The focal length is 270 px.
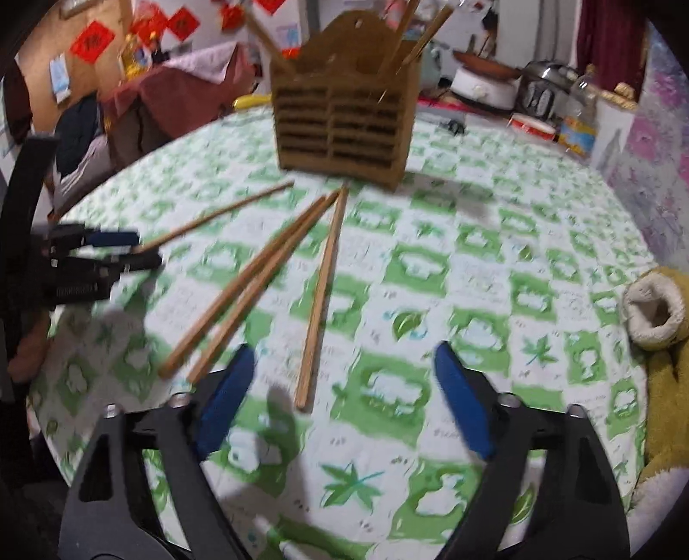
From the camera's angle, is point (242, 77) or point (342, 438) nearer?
point (342, 438)

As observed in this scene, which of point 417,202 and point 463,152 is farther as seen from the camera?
point 463,152

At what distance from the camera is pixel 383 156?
9.30 inches

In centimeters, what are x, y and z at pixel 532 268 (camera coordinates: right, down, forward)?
(15.6, -0.6, 18.2)

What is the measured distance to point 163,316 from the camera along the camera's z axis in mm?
151

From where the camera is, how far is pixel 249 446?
0.102 metres

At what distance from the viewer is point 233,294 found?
0.545ft

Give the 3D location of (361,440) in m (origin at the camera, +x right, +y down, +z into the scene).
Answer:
(0.008, 0.077, 0.107)

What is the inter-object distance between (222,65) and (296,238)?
1.903 meters

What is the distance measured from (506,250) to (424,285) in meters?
0.092

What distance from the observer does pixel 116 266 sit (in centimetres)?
13.9

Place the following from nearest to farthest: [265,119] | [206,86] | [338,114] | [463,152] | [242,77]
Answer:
[338,114] < [463,152] < [265,119] < [206,86] < [242,77]

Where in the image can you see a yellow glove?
(659, 319)

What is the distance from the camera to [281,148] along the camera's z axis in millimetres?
273

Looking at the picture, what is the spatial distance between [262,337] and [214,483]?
0.088m

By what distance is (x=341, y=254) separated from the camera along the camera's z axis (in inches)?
7.60

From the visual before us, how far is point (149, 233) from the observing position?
0.214m

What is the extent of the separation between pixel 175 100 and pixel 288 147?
60.16 inches
